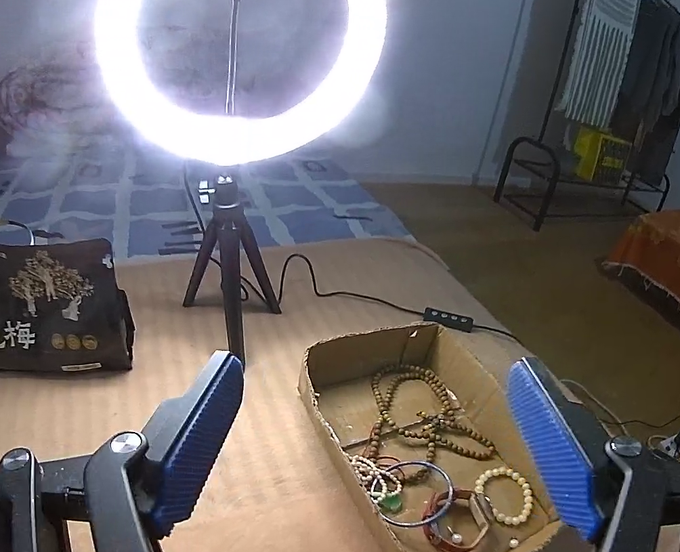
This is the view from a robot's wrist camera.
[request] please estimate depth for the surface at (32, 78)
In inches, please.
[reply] ~29.6 inches
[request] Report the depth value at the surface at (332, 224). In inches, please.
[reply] ~31.1 inches
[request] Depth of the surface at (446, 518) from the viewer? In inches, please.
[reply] ~12.1 inches
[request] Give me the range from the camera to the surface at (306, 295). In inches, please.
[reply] ~22.6 inches
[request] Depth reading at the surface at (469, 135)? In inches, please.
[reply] ~78.7 inches
